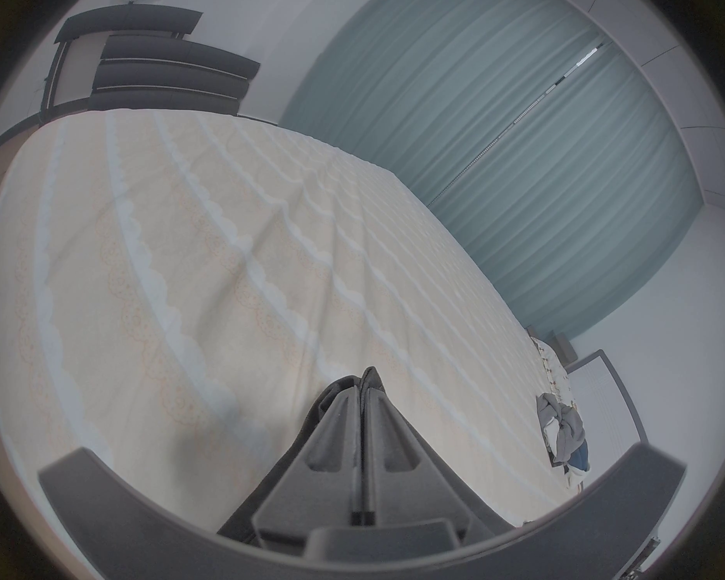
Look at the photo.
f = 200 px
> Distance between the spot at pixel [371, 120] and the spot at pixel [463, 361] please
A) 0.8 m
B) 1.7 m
B
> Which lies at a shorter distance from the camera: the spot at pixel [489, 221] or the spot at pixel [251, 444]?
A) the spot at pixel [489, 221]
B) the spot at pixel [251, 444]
B
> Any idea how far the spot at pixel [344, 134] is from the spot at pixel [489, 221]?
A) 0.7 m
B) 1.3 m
B
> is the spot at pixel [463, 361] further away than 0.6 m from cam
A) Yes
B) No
B
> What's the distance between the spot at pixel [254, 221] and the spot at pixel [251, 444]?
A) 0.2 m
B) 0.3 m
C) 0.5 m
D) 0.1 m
A
